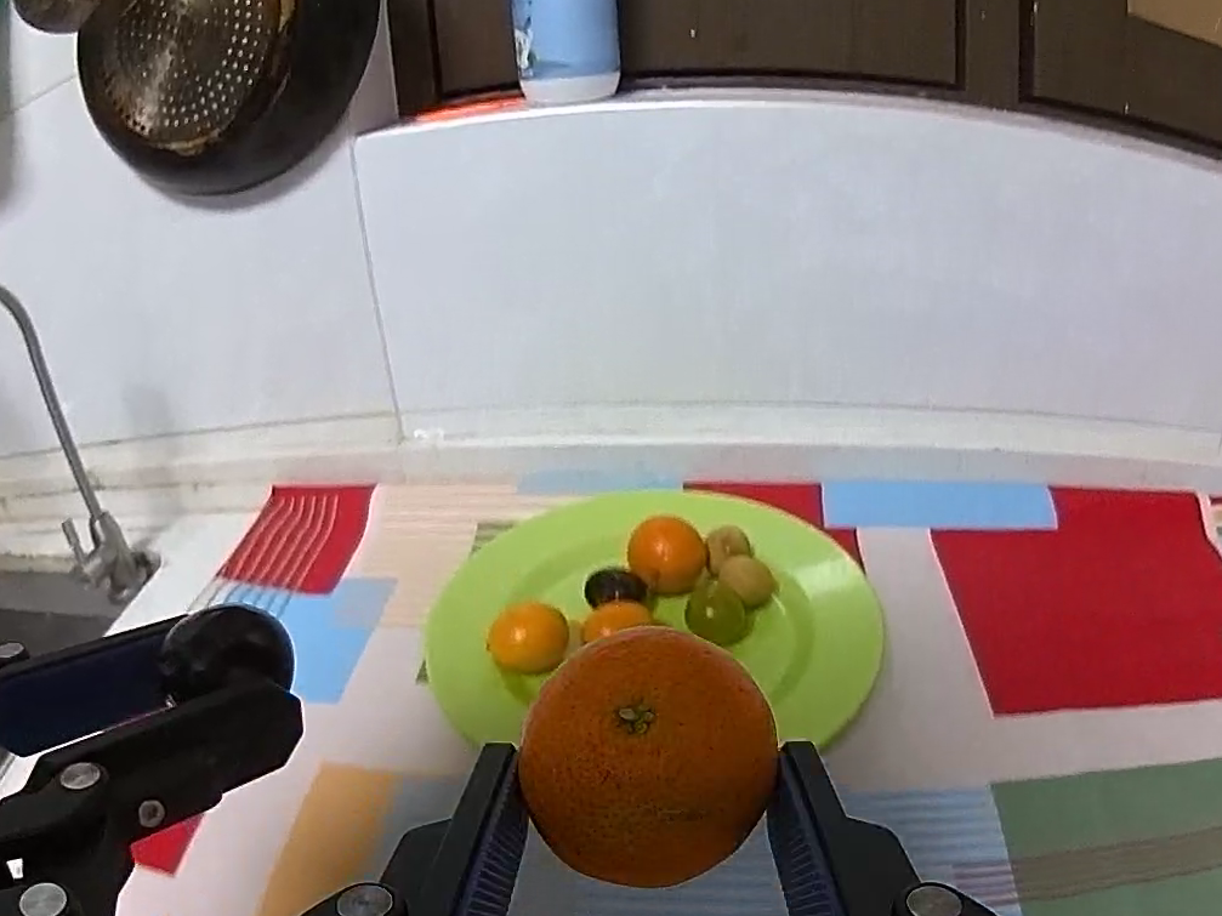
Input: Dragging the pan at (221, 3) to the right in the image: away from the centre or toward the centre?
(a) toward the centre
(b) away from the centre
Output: a
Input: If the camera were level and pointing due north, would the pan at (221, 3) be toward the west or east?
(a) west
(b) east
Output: a
